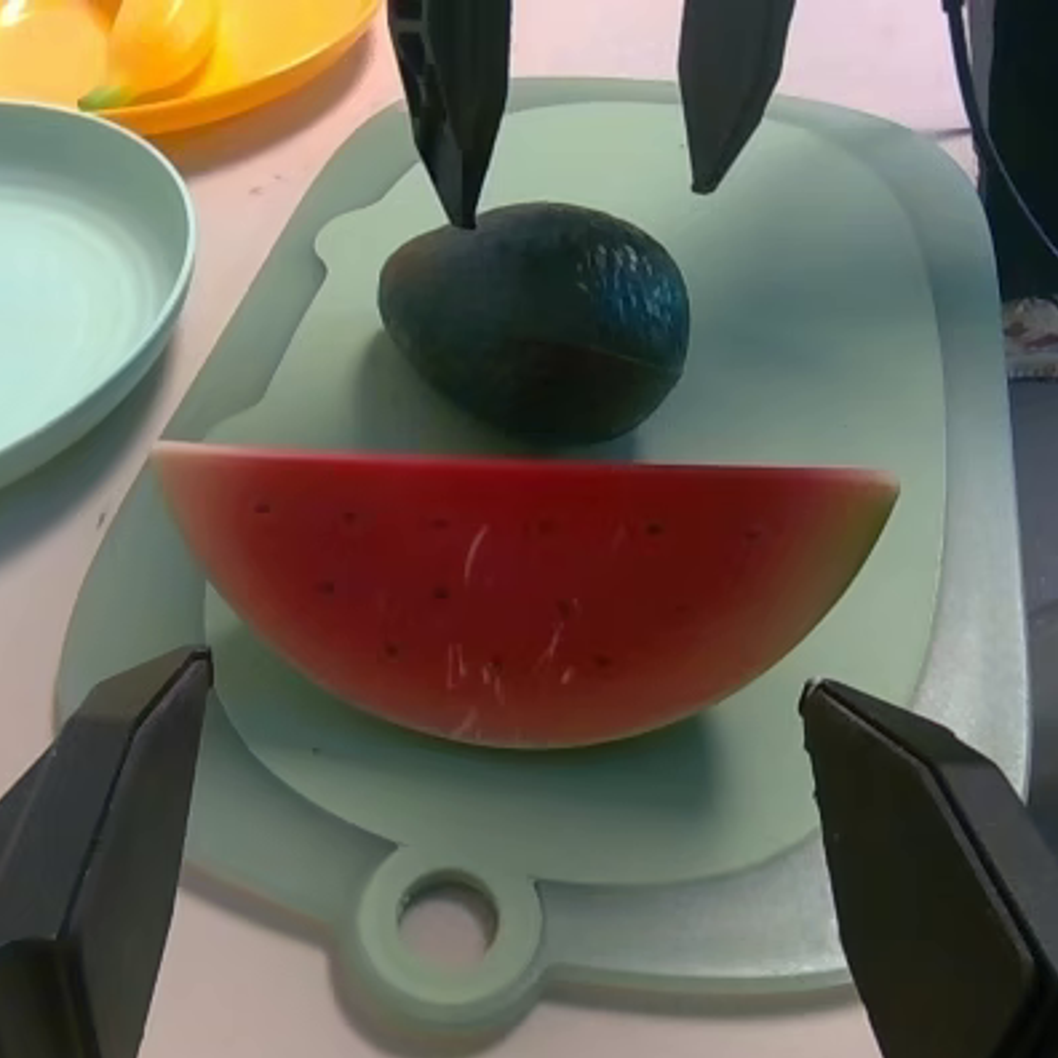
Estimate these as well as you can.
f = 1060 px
Estimate depth: the yellow plate @ x=36, y=52. I need it in millimeters. Roughly is fine. Just the number.
=> 421
How much distance lies between the watermelon wedge @ x=511, y=602 and the yellow plate @ x=36, y=52, point to point in millimeters? Roughly is fine. Just the number.
=> 368
